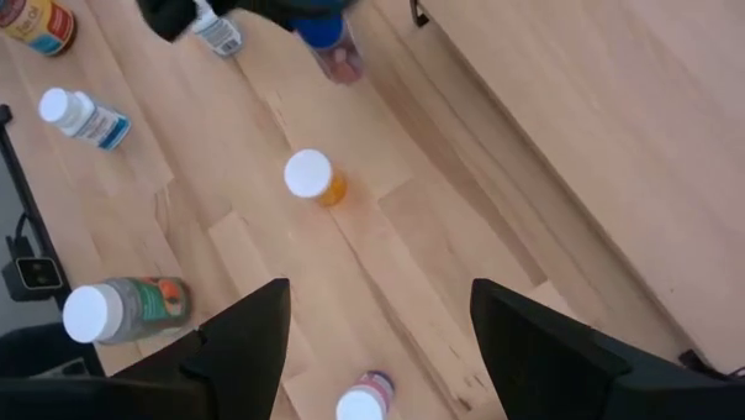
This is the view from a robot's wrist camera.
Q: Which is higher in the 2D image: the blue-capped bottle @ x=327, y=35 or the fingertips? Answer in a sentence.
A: The blue-capped bottle @ x=327, y=35 is higher in the 2D image.
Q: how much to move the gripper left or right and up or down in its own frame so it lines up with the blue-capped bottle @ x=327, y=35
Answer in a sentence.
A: In the gripper's frame, pointing the fingers straight at the blue-capped bottle @ x=327, y=35 calls for a shift of 2.6 centimeters left and 8.6 centimeters up.
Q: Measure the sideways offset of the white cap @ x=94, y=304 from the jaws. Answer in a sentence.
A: Laterally, the white cap @ x=94, y=304 lies away from the gripper tips by 23.2 centimeters left.
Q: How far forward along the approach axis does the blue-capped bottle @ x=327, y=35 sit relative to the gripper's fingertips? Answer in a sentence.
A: The remaining forward travel before the fingers are even with the blue-capped bottle @ x=327, y=35 is 24.4 centimeters.
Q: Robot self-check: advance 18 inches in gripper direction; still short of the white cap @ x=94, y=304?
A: No.
